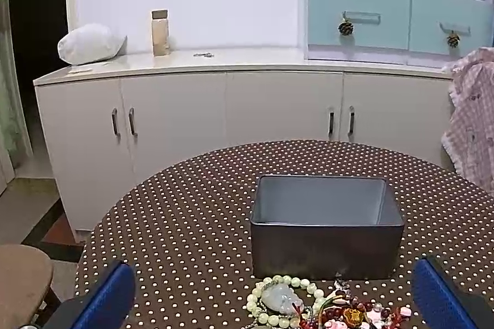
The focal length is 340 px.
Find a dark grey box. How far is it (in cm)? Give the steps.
Location: (315, 226)
Edges: (250, 226), (403, 229)
Apparent span = sqrt((403 - 250)^2 + (229 - 226)^2) = 153 px
True span: about 13.6 cm
Distance from the camera = focal length * true span / apparent span = 340 * 13.6 / 153 = 30.2 cm
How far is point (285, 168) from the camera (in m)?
0.538
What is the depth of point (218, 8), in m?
1.399
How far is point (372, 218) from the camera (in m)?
0.386
